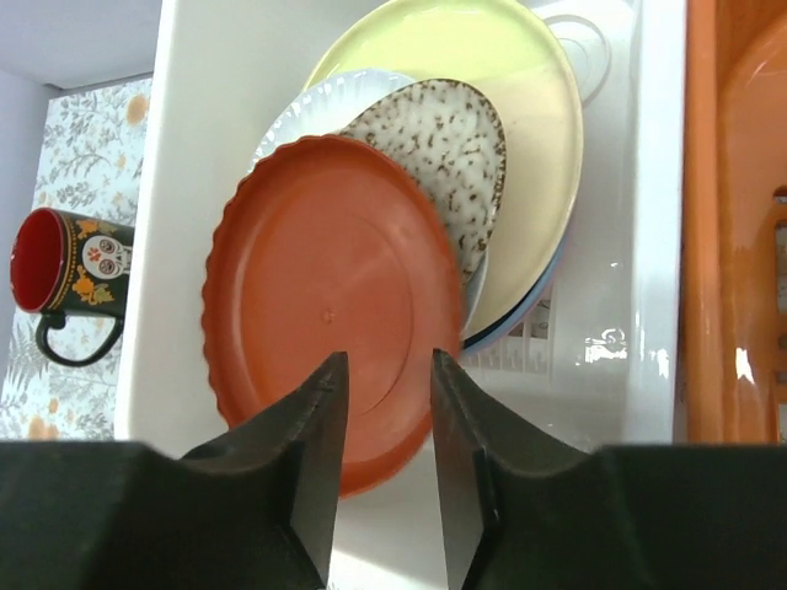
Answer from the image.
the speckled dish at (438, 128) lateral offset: 2 cm right
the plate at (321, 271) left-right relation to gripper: left
